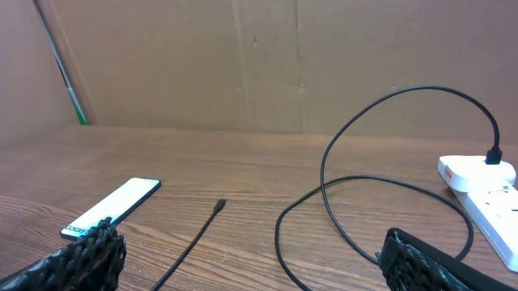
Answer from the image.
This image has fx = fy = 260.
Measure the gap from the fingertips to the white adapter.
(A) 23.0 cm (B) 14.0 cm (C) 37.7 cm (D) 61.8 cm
(C)
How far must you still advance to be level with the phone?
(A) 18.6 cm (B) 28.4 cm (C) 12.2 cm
(B)
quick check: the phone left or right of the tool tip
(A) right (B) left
(B)
